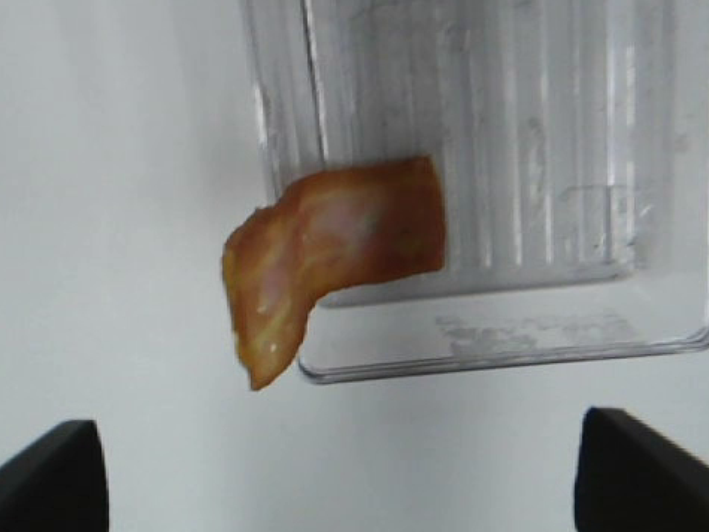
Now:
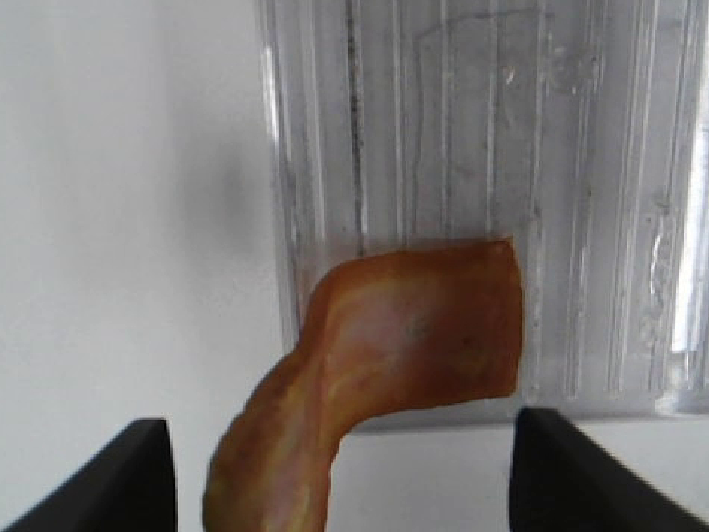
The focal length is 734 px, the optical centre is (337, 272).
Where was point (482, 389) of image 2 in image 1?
[417, 267]
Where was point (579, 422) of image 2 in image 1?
[494, 292]
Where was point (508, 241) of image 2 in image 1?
[428, 157]
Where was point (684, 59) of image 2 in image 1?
[535, 24]
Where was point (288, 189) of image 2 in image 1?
[272, 128]
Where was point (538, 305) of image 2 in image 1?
[453, 205]
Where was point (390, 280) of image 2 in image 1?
[346, 189]
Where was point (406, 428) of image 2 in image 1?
[367, 304]
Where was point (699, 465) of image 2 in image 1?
[585, 324]
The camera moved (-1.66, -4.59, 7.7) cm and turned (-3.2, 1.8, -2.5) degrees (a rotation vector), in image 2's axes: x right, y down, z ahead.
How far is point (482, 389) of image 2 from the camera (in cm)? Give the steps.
Same point in image 1: (417, 267)
Lens distortion: small
With the camera's turn undone = (417, 267) rotated by (3.2, -1.8, 2.5) degrees = (395, 229)
Disparity in y = 229 - 389 = -160 px
Pixels from centre = 229 - 272 = -43 px
Depth = (focal length · move down - pixels from centre · move ahead) / disparity = (734 · (-4.59) - (-43) · 7.7) / (-160) = (-3369.06 - (-331.1)) / (-160) = -3037.96 / (-160) = 19.0 cm
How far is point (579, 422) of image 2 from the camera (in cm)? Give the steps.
Same point in image 1: (494, 292)
Lens distortion: small
With the camera's turn undone = (494, 292) rotated by (3.2, -1.8, 2.5) degrees = (470, 257)
Disparity in y = 257 - 422 = -165 px
Pixels from centre = 257 - 272 = -15 px
Depth = (focal length · move down - pixels from centre · move ahead) / disparity = (734 · (-4.59) - (-15) · 7.7) / (-165) = (-3369.06 - (-115.5)) / (-165) = -3253.56 / (-165) = 19.7 cm
